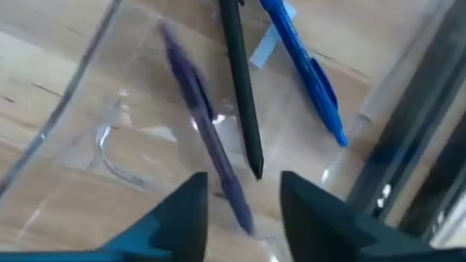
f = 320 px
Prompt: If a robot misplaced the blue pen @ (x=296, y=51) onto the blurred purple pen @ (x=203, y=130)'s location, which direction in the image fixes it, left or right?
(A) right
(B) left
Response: (A)

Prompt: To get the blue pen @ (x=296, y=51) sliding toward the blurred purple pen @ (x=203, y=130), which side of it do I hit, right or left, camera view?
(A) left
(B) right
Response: (B)

